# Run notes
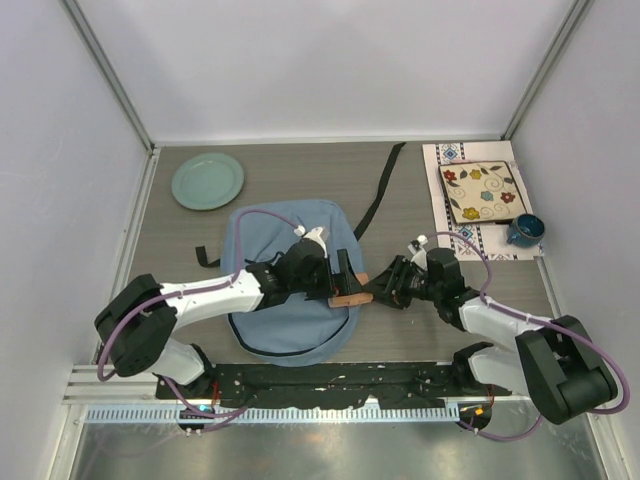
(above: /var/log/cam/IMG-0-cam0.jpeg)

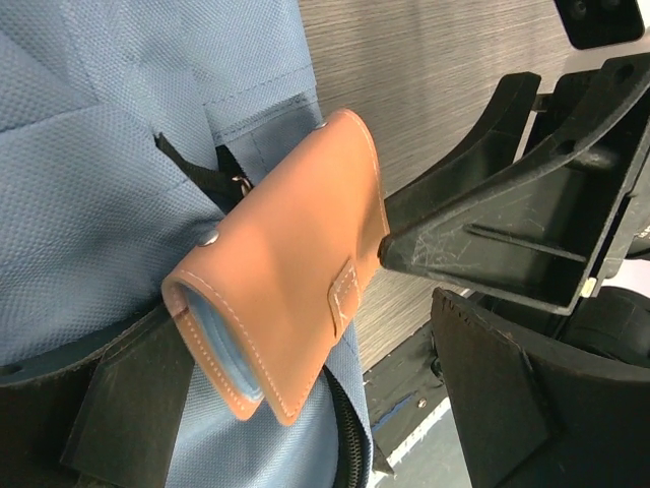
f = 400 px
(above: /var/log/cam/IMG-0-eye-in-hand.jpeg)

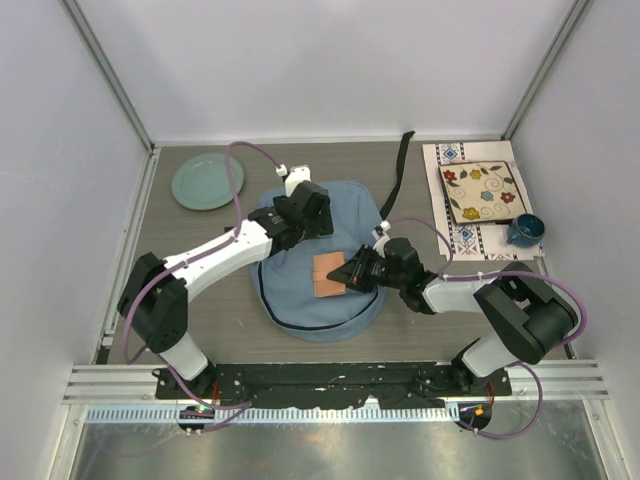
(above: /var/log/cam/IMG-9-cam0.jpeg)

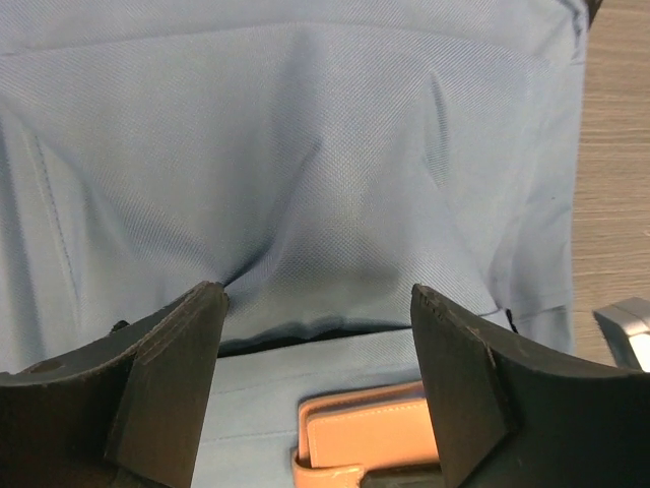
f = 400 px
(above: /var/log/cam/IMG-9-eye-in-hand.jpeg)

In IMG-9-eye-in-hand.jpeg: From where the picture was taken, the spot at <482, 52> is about 0.177m away.
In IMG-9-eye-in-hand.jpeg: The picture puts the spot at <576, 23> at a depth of 0.198m.
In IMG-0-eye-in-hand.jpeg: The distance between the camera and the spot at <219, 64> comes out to 0.139m.
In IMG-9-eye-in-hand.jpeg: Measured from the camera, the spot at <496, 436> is 0.079m away.
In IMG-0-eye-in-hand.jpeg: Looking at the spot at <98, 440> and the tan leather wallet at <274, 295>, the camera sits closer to the spot at <98, 440>.
